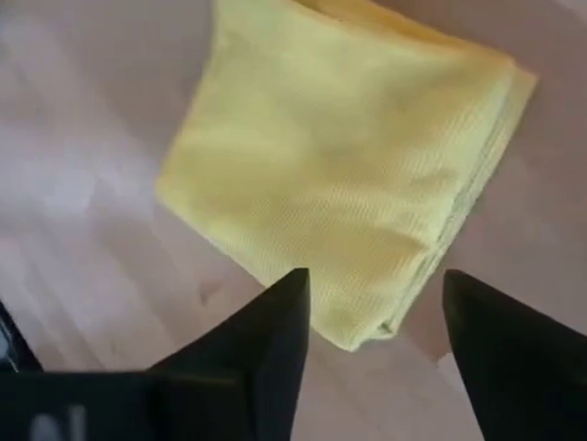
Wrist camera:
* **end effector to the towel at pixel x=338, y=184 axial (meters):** 0.081
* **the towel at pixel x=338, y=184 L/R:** left
